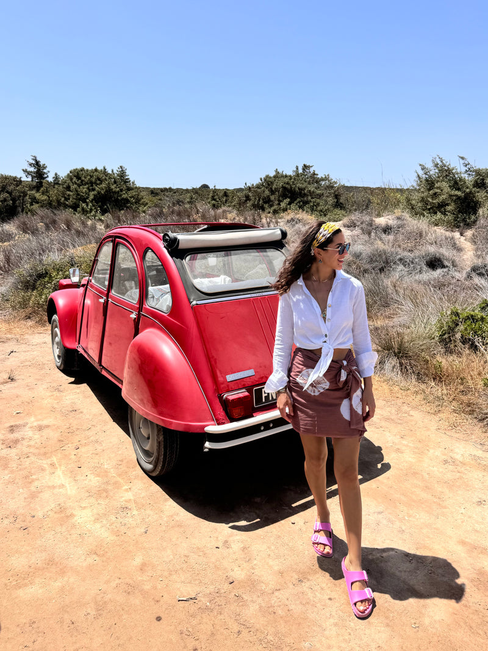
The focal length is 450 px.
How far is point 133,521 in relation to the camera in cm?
321

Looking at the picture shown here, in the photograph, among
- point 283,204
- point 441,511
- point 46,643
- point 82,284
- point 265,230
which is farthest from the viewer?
point 283,204

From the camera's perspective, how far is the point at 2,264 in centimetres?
1168

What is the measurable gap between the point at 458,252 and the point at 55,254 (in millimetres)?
10022

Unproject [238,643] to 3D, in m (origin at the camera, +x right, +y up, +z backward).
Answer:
(-0.03, -1.57, -2.25)

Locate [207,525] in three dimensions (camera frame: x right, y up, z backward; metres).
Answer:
(-0.26, -1.40, -3.19)

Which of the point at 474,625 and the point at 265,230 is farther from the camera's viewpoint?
the point at 265,230

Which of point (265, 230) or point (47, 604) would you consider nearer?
point (47, 604)

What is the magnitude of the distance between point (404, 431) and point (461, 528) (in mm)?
1501

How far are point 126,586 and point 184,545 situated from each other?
18.2 inches

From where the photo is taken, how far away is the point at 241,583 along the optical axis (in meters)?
2.64

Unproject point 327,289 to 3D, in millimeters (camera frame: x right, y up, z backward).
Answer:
(460, 199, -2510)

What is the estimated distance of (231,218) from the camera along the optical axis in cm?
1669

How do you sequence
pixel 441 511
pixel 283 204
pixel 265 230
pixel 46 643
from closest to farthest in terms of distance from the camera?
1. pixel 46 643
2. pixel 441 511
3. pixel 265 230
4. pixel 283 204

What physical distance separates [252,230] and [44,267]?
7.61 m

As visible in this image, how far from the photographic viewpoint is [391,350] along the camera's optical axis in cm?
602

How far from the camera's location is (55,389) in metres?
5.64

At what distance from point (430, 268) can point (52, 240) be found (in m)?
9.96

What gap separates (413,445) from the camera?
14.1 ft

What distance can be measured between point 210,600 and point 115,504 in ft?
3.94

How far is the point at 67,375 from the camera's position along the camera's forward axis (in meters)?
6.16

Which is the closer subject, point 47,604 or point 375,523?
point 47,604

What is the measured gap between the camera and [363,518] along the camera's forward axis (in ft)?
10.6
